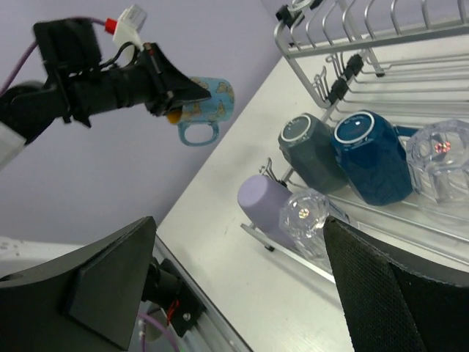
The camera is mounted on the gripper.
<question>Someone sharing the camera's viewpoint is told to glance toward the dark blue mug located at (370, 153). With 12 o'clock straight ahead, should they glance nearer 9 o'clock or 3 o'clock?</question>
<answer>3 o'clock</answer>
<question>In which direction, left or right, would the dark blue mug located at (370, 153) travel across the frame if it were taken away from the middle?</question>
<answer>Right</answer>
<question>Assuming identical actual sizes, which would cover fewer pixels: the teal mug located at (210, 111) or the dark blue mug located at (370, 153)?</question>
<answer>The teal mug</answer>
<question>If a level laser beam moves downward across the image from its top, which of the teal mug located at (210, 111) or the purple cup does it cross first?</question>
<answer>The teal mug</answer>
